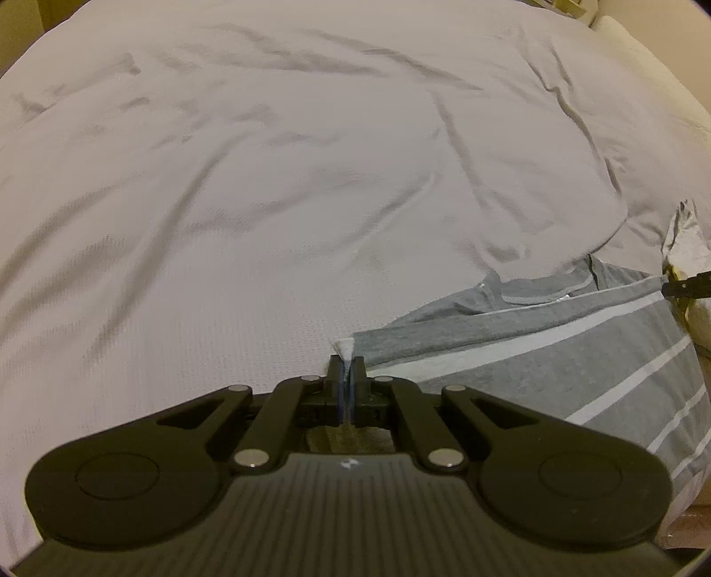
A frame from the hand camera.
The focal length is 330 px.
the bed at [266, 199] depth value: 249mm.
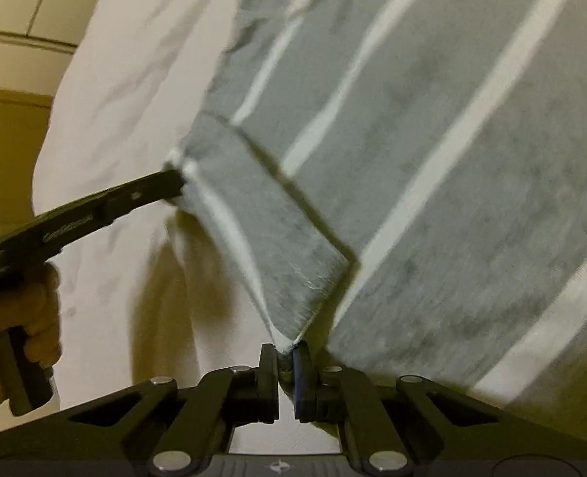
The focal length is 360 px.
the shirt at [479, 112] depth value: 114mm.
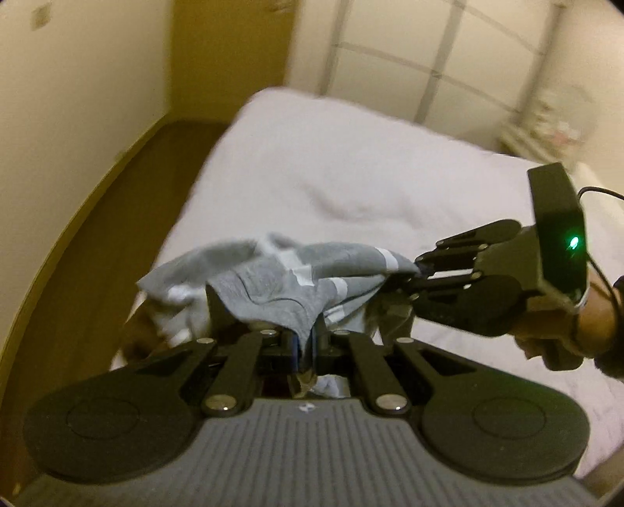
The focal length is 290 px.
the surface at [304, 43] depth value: 1581mm.
